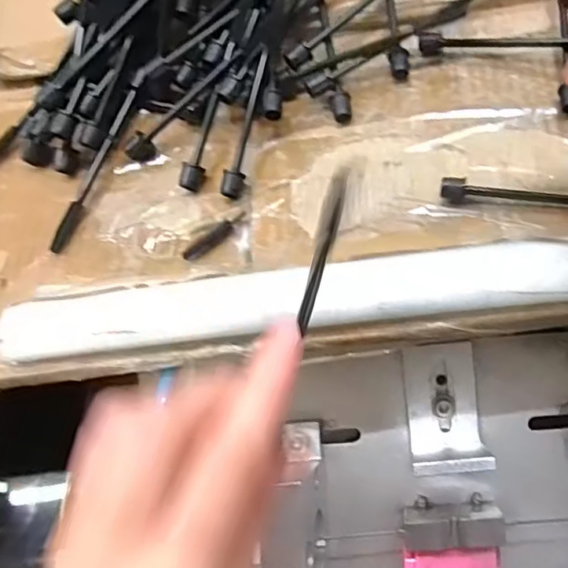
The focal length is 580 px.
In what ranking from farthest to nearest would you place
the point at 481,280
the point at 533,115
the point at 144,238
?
the point at 144,238
the point at 533,115
the point at 481,280

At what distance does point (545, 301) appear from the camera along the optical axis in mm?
217

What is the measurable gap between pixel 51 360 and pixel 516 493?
23.5cm

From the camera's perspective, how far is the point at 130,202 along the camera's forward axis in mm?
306

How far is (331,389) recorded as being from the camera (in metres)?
0.319

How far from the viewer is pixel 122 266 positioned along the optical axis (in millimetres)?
291

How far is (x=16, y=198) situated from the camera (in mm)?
325

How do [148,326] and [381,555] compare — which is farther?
[381,555]

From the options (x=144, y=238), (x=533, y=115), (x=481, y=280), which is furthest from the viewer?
(x=144, y=238)

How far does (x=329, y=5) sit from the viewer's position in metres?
0.308

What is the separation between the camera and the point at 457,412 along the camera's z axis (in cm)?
29.6

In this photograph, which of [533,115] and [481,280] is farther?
[533,115]

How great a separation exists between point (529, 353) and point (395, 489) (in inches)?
4.12

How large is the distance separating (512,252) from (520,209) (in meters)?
0.029

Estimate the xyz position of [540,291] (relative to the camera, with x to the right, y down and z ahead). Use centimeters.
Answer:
(10.3, 0.3, 21.7)

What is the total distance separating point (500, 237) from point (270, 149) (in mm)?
121

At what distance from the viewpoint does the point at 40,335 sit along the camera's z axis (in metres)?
0.276

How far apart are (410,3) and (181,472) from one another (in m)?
0.256

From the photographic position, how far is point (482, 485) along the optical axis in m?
0.297

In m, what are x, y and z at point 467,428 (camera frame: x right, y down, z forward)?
(0.099, 0.078, 0.295)

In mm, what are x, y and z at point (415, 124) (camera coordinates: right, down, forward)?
(65, -77, 278)

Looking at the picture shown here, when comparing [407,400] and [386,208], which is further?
[407,400]

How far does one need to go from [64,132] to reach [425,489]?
0.254m
